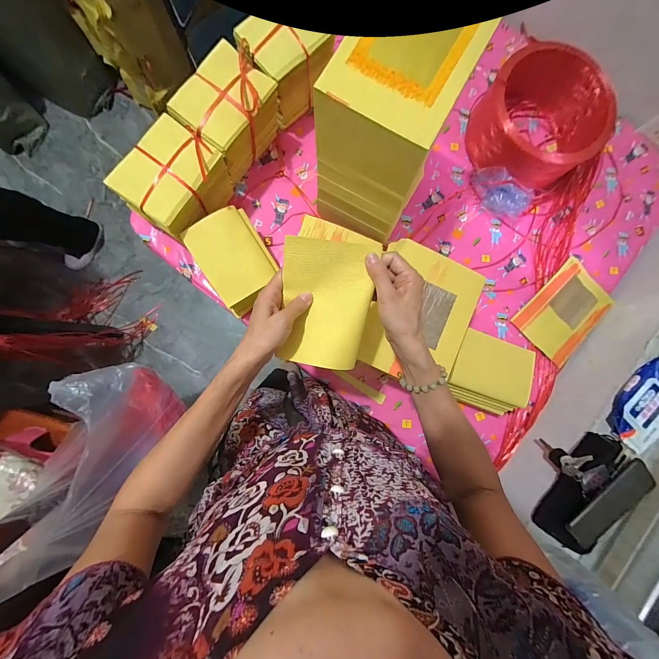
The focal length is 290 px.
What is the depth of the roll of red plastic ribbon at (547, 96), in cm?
65.8
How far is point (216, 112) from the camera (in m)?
0.52
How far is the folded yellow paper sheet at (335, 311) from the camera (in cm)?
36.9
